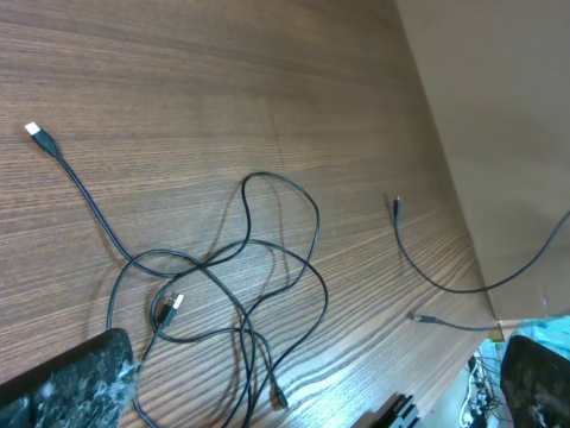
### Which of the two, the spot at column 439, row 153 or the spot at column 63, row 245, is further from the camera?
A: the spot at column 439, row 153
B: the spot at column 63, row 245
A

### Depth reading at the spot at column 461, row 219?
A: 145.9 centimetres
B: 43.8 centimetres
C: 266.5 centimetres
D: 79.9 centimetres
D

### 90 centimetres: is the spot at column 439, row 235 farther than that from the camera?
A: Yes
B: No
B

### the spot at column 50, row 410 vs the spot at column 374, row 46, which is further away
A: the spot at column 50, row 410
B: the spot at column 374, row 46
B

### Find the depth of the spot at column 55, row 370.
A: 7.3 centimetres
B: 2.1 centimetres
C: 1.1 centimetres
D: 3.9 centimetres
A

